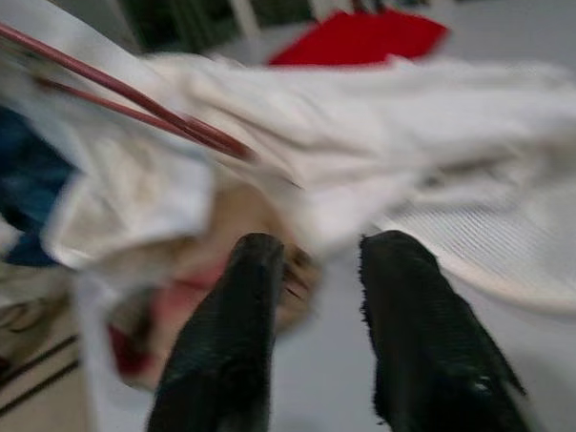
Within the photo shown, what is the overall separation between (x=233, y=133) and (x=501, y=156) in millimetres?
166

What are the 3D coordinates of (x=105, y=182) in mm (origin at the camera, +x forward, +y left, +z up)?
(220, 105, 19)

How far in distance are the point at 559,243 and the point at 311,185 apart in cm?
13.7

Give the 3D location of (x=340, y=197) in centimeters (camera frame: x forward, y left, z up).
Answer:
(23.9, -3.3, 1.1)

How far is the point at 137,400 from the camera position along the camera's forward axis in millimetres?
195

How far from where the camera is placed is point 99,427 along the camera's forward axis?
7.56 inches

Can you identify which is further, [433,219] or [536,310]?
[433,219]

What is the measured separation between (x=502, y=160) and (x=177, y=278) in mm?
192

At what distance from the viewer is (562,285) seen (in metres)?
0.164

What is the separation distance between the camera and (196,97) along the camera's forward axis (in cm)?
26.5

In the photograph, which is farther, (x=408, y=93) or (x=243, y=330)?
(x=408, y=93)

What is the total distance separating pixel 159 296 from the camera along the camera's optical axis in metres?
0.205

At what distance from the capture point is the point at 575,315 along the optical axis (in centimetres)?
15.3

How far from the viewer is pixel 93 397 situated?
0.680 ft

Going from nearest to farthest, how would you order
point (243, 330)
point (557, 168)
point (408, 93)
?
point (243, 330) → point (557, 168) → point (408, 93)

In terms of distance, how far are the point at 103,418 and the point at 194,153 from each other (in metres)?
0.145

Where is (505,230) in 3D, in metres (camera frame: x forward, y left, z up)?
(0.196, -0.112, -0.007)

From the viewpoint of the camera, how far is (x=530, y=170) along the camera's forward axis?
210mm

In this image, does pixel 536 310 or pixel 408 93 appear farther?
pixel 408 93

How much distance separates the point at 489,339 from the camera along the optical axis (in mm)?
65

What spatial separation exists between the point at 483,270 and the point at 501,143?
0.255ft

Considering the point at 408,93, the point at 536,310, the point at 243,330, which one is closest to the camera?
the point at 243,330

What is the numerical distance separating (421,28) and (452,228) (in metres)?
0.407
